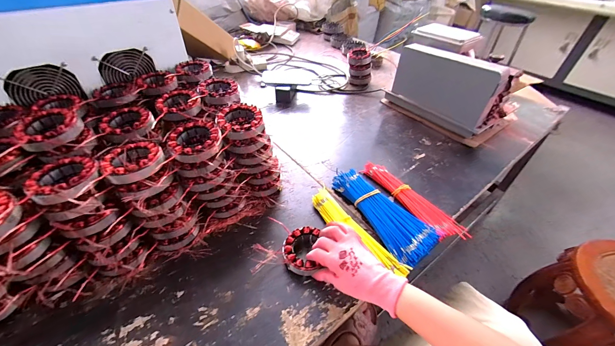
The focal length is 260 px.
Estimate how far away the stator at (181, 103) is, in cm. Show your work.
Endpoints: (154, 105), (202, 105)
Physical span ≈ 9.9 cm
Span in the image = 202 - 154 = 48 px
Depth = focal length × physical span / span in the image = 260 × 9.9 / 48 = 53.6 cm
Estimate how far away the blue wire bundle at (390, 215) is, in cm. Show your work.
Endpoints: (338, 172), (423, 257)
Physical span ≈ 25.7 cm
Span in the image = √((423 - 338)² + (257 - 172)²) = 120 px
Depth = focal length × physical span / span in the image = 260 × 25.7 / 120 = 55.7 cm
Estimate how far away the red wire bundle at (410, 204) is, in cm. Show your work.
Endpoints: (365, 165), (464, 239)
Physical span ≈ 28.0 cm
Span in the image = √((464 - 365)² + (239 - 165)²) = 124 px
Depth = focal length × physical span / span in the image = 260 × 28.0 / 124 = 58.7 cm
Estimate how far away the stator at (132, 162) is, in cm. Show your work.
Endpoints: (101, 172), (163, 152)
Physical span ≈ 10.5 cm
Span in the image = √((163 - 101)² + (172 - 152)²) = 65 px
Depth = focal length × physical span / span in the image = 260 × 10.5 / 65 = 42.0 cm
